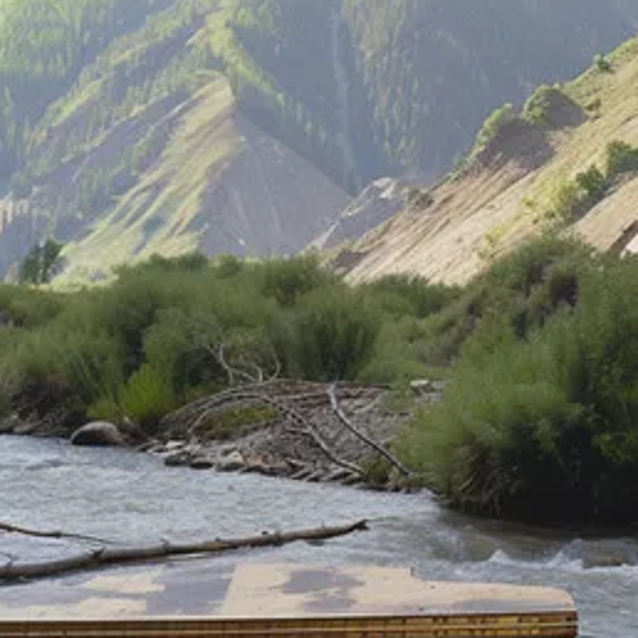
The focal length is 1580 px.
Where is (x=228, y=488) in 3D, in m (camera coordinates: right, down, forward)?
(-1.08, 2.03, 18.85)

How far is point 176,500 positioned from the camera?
1778cm

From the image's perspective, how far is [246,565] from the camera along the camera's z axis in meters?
4.97

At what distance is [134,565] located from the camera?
1237 centimetres

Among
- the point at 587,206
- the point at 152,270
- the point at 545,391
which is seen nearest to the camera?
the point at 545,391

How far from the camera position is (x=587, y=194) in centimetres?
7279

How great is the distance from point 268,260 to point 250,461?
31.7 feet

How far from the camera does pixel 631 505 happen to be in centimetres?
1591

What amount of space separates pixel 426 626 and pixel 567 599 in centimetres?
40

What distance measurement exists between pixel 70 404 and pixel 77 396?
0.20 m

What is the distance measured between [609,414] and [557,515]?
3.83 feet

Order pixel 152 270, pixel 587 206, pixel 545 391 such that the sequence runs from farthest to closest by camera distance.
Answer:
pixel 587 206 > pixel 152 270 > pixel 545 391

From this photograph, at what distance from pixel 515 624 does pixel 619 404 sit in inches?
476

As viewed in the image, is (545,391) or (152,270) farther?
(152,270)

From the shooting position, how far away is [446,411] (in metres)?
17.6

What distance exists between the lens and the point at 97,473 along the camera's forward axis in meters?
20.5

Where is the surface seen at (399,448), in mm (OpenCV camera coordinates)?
(955, 1549, 18770)

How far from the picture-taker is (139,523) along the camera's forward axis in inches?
634

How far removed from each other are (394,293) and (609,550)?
27.1 meters

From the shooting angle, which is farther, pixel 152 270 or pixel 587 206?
pixel 587 206

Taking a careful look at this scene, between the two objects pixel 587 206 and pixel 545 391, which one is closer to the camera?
pixel 545 391

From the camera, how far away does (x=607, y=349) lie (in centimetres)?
1627

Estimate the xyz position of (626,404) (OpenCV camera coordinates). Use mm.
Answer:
(3098, 863, 15944)
